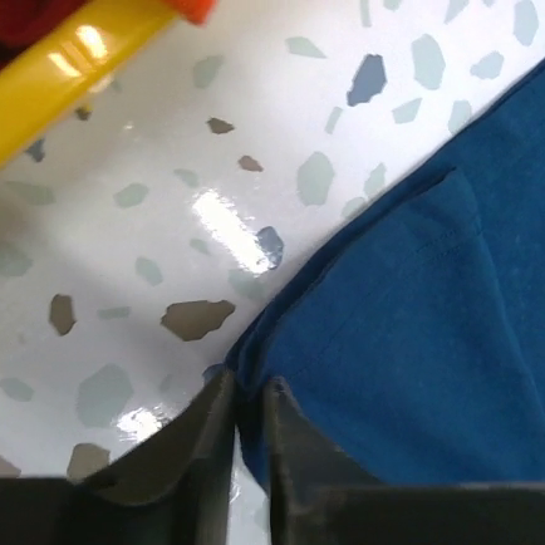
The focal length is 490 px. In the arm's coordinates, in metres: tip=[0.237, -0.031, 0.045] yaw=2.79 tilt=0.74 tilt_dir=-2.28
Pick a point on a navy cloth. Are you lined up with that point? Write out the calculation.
Navy cloth: at (475, 333)
Going straight down, the gripper lands at: (222, 356)
Offset right in the image ~ 0.108 m
Offset up in the image ~ 0.004 m
Image right, in the arm's axes = (cos(yaw), sin(yaw)) = (cos(2.79), sin(2.79)) = (-0.939, 0.344)
Image up, in the arm's axes = (-sin(yaw), cos(yaw)) = (-0.344, -0.939)
Move = offset right * image right + offset up * image up = 0.108 * (-0.939, 0.344) + 0.004 * (-0.344, -0.939) = (-0.103, 0.033) m
New position = tip + move = (0.237, -0.031) + (-0.103, 0.033) = (0.134, 0.002) m
Distance to move = sqrt((-0.103)**2 + 0.033**2) = 0.108 m
Lined up (within 0.02 m)? 0.108 >= 0.02, so no
